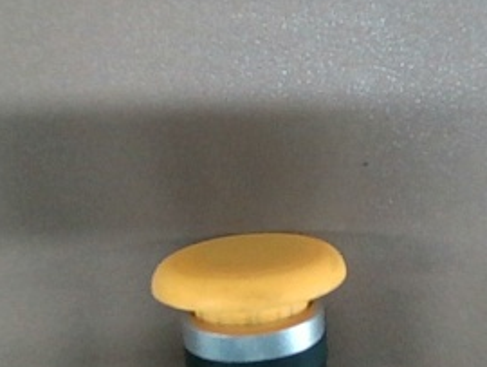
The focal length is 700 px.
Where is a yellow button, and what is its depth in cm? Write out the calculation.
Pixel: (240, 281)
Edge pixels: (152, 291), (344, 274)
Size in the image = sqrt((344 - 152)^2 + (291 - 274)^2) = 193 px
Actual size ≈ 4.0 cm
Distance from the camera = focal length * actual size / size in the image = 700 * 4.0 / 193 = 14.5 cm
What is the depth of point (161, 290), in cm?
14.3
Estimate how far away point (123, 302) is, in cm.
16.6
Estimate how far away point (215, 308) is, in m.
0.14
